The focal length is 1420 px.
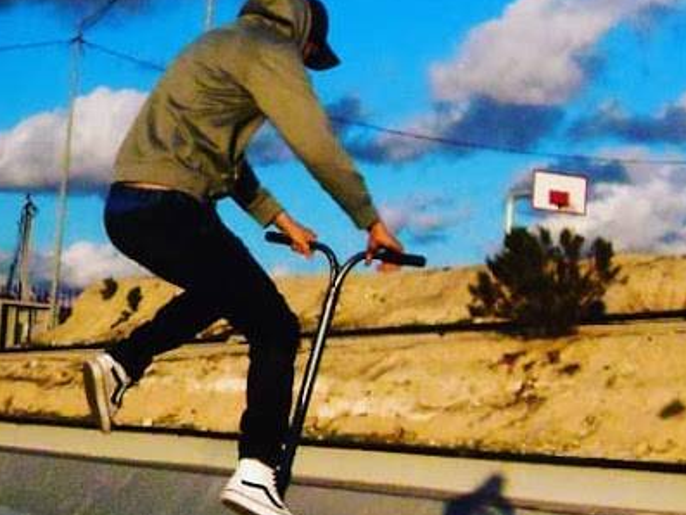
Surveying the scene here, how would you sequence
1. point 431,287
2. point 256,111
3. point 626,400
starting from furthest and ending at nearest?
point 431,287 > point 626,400 > point 256,111

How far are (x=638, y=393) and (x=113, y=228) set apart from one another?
60.3 feet

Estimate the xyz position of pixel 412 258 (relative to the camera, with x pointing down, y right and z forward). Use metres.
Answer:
(0.00, 0.30, 6.16)

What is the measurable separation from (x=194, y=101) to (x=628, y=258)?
96.6ft

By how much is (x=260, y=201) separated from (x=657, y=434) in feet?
53.9

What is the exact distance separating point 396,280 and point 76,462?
2914 cm

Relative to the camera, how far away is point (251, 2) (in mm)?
6078

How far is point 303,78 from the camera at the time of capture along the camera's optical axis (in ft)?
18.8

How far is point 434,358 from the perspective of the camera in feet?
90.4

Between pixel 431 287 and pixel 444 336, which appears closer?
pixel 444 336

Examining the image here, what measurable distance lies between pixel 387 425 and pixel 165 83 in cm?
2074

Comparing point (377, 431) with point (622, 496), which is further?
point (377, 431)

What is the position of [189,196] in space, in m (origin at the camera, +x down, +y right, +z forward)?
(-0.25, -0.61, 5.85)

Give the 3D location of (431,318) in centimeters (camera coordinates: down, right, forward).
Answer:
(158, 227, 3644)

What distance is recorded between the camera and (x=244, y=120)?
19.5ft

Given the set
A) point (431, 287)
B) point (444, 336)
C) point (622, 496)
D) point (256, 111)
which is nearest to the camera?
point (256, 111)

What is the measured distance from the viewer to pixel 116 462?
36.7ft

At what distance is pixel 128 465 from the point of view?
11.1m

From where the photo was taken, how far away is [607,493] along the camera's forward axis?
1226 centimetres

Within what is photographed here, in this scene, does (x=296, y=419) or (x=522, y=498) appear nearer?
(x=296, y=419)

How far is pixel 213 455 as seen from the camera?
1497 centimetres

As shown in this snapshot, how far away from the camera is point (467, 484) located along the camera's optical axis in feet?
42.7

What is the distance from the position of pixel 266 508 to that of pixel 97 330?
4239cm
